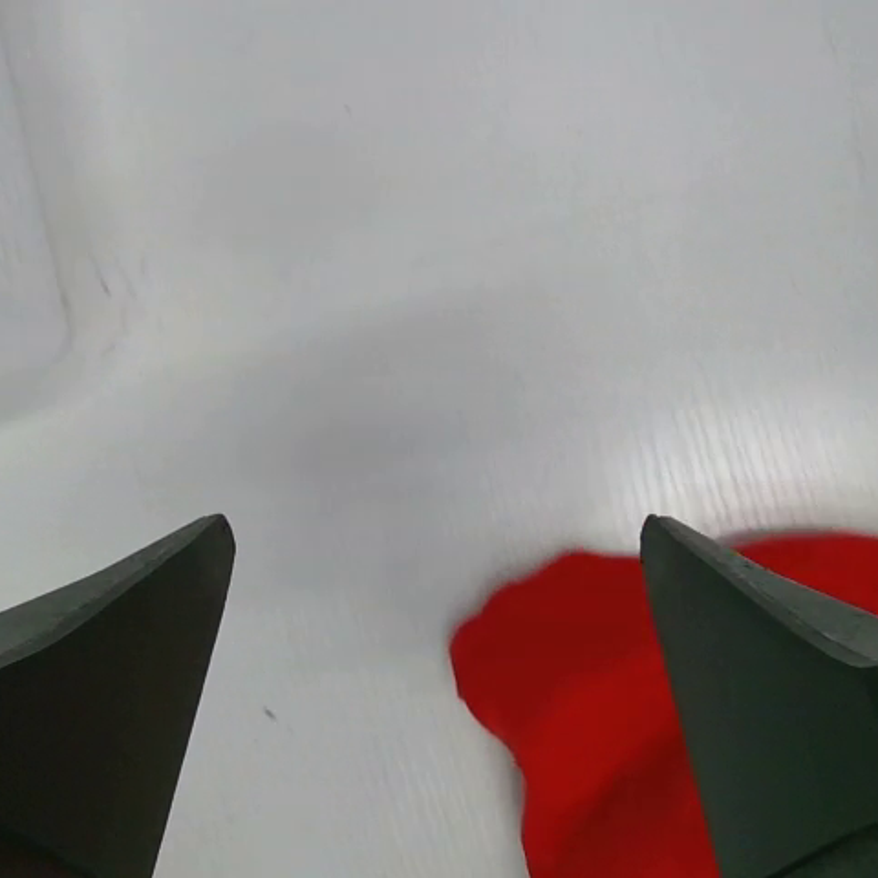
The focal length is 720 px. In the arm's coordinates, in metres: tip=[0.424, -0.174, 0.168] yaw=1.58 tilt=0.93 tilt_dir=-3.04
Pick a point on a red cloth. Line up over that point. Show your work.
Red cloth: pixel (556, 663)
Going straight down, the gripper lands at: (469, 516)
Offset right in the image: about 0.035 m
Offset up in the image: about -0.056 m
Image right, in the arm's axes = (cos(yaw), sin(yaw)) = (cos(1.58), sin(1.58)) = (-0.009, 1.000)
Image up, in the arm's axes = (-sin(yaw), cos(yaw)) = (-1.000, -0.009)
Move = offset right * image right + offset up * image up = 0.035 * (-0.009, 1.000) + (-0.056) * (-1.000, -0.009) = (0.056, 0.036) m
Target = tip + move = (0.424, -0.174) + (0.056, 0.036) = (0.480, -0.138) m
Length of the move = sqrt(0.056^2 + 0.036^2) = 0.067 m
Lined up before moving (within 0.02 m)? 0.067 >= 0.02, so no
